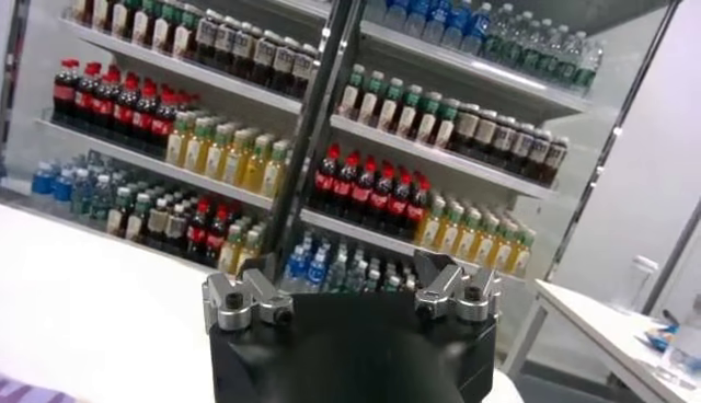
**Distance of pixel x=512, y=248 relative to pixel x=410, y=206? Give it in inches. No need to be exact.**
17 inches.

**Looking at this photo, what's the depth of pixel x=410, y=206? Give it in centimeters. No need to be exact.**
135 centimeters.

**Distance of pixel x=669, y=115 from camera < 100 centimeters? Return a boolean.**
False

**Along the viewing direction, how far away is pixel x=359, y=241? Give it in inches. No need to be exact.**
62 inches.

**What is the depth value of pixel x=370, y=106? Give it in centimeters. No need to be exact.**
130 centimeters.

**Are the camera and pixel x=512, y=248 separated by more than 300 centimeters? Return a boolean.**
False

